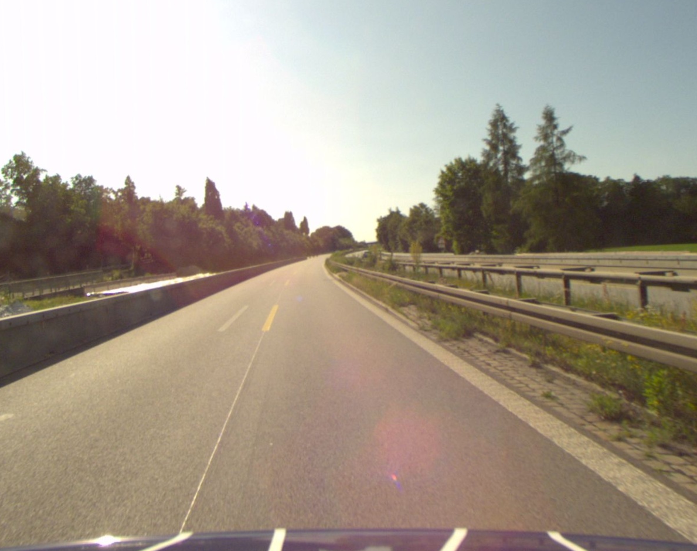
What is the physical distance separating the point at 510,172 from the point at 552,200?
9.13 m

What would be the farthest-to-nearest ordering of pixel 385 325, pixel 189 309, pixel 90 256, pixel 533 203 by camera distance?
1. pixel 90 256
2. pixel 533 203
3. pixel 189 309
4. pixel 385 325

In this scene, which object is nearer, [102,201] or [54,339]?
[54,339]

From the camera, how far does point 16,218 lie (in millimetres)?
55458

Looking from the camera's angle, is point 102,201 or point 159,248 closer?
point 159,248

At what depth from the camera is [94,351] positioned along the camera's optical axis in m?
9.48

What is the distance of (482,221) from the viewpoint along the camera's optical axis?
6159 centimetres

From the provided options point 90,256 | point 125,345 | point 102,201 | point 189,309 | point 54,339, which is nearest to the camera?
point 54,339

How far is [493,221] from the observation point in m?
61.3

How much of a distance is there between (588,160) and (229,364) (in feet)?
146

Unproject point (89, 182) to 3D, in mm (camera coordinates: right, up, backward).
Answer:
(-35814, 12755, -69120)

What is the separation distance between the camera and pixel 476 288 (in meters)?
13.8

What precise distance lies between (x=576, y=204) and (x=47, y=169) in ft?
195

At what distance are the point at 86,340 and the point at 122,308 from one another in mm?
2331

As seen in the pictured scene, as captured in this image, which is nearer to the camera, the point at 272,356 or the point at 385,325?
the point at 272,356

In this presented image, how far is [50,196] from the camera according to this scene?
57120 millimetres

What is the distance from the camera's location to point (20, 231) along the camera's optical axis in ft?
173

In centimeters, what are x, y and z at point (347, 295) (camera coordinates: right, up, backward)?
(-16, -80, -2132)

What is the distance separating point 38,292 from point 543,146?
132ft

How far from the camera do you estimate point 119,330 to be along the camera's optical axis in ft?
38.3

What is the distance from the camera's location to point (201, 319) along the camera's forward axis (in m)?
14.1

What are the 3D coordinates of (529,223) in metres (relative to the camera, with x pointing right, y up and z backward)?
(16.76, 4.97, -53.31)

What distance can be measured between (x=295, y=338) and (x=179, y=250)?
2110 inches
